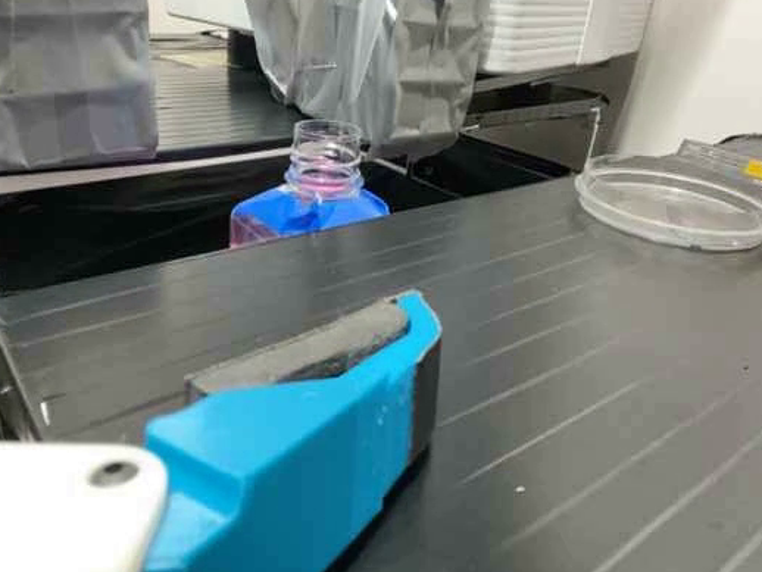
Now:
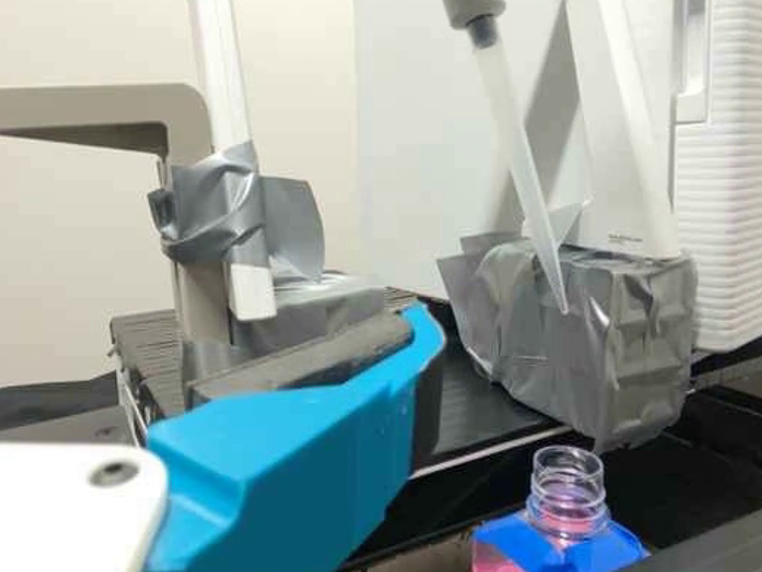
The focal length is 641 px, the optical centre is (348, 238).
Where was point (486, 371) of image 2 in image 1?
[282, 94]
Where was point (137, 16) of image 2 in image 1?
out of view
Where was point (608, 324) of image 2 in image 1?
[395, 17]
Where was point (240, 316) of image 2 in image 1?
out of view
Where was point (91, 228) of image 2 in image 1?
out of view
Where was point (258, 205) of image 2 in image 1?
out of view
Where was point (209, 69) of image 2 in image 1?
out of view
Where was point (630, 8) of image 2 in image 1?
out of view
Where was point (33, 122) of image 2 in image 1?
out of view
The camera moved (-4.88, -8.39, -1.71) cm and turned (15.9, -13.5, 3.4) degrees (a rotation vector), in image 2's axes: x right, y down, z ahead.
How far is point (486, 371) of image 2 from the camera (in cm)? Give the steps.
In image 1: (282, 94)
Lens distortion: small
Without the rotation = (282, 94) rotated by (-15.9, 13.5, -3.4) degrees = (431, 274)
Disparity in y = 274 - 371 = -97 px
Pixels from centre = 274 - 238 = 36 px
Depth = (focal length · move down - pixels from centre · move ahead) / disparity = (641 · (-8.39) - 36 · (-1.71)) / (-97) = (-5377.99 - (-61.56)) / (-97) = -5316.43 / (-97) = 54.8 cm
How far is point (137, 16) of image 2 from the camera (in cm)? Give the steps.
In image 1: out of view, so can't triangulate
Estimated depth ≈ 99.7 cm
